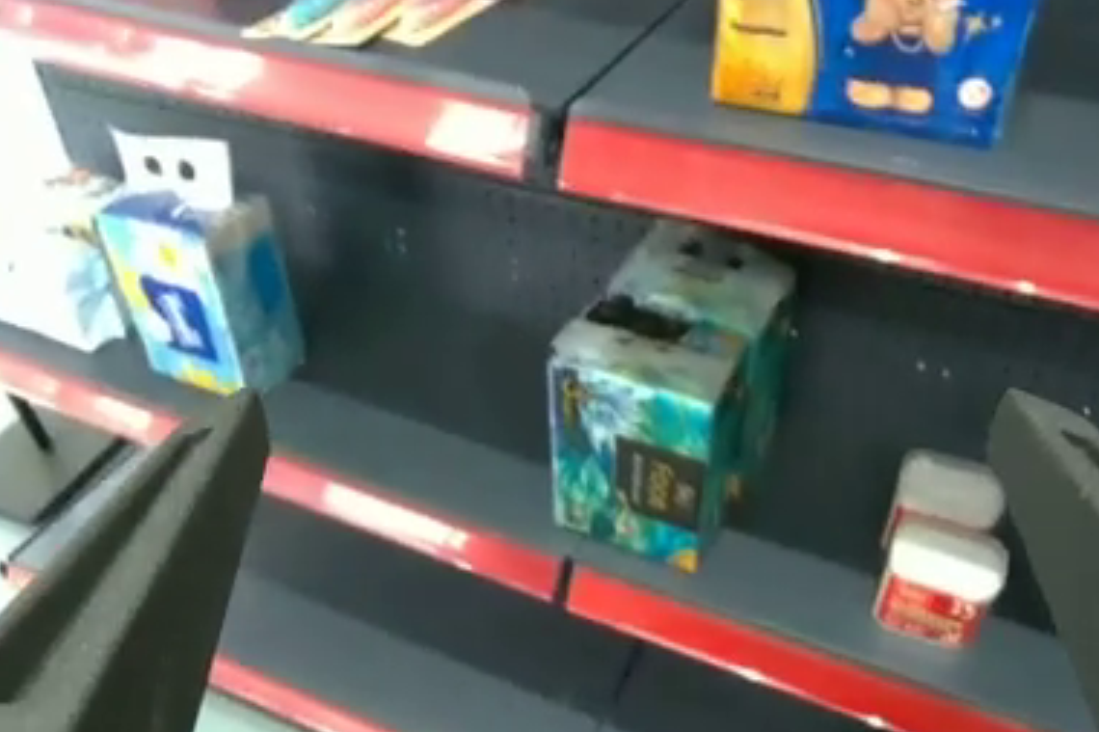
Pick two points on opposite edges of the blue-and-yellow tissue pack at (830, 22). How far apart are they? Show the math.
Physical size ≈ 15.3 cm
Edges: (719, 15), (1028, 35)
Size in the image = sqrt((1028 - 719)^2 + (35 - 15)^2) = 310 px
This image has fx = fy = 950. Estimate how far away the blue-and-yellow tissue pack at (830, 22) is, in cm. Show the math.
Distance from the camera = focal length * physical size / size in the image = 950 * 15.3 / 310 = 46.9 cm
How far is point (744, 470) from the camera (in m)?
0.84
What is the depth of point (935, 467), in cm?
78.1
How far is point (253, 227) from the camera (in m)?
0.86
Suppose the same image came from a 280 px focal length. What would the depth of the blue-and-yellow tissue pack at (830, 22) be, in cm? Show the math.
Distance from the camera = focal length * physical size / size in the image = 280 * 15.3 / 310 = 13.8 cm
